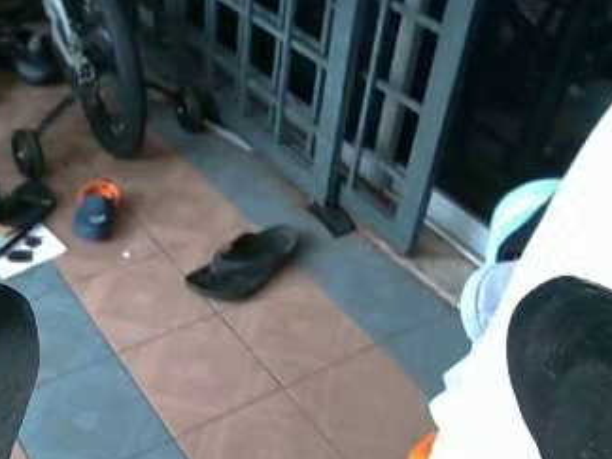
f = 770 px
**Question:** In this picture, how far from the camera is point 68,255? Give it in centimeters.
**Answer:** 130.3

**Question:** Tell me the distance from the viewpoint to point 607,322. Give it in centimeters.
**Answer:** 8.9

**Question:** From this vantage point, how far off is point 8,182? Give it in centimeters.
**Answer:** 142.5

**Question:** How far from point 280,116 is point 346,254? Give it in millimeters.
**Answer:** 294

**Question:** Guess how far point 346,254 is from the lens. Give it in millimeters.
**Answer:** 1401

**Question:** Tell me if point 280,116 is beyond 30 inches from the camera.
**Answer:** yes

